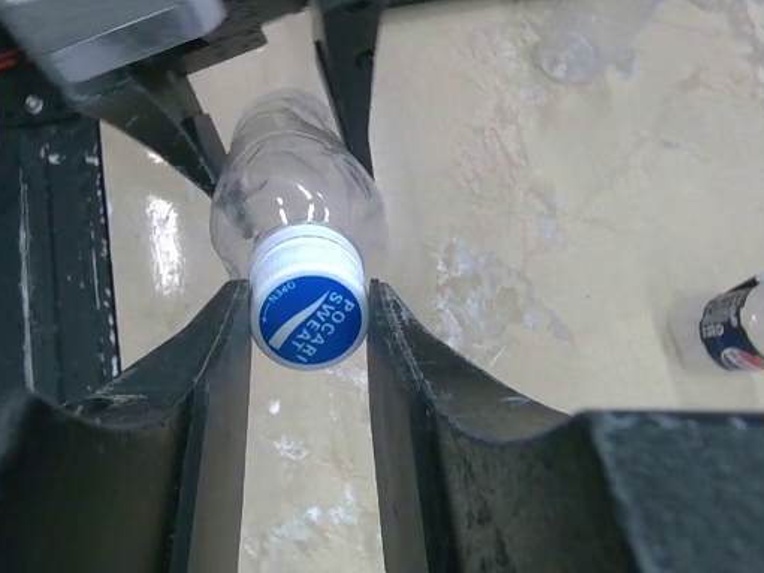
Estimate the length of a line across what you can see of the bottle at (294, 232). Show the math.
True span ~ 5.3 cm
Opposite edges: (225, 263), (378, 195)
Span in the image = sqrt((378 - 225)**2 + (263 - 195)**2) = 167 px
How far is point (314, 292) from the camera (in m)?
0.13
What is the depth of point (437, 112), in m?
0.49
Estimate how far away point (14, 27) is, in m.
0.12
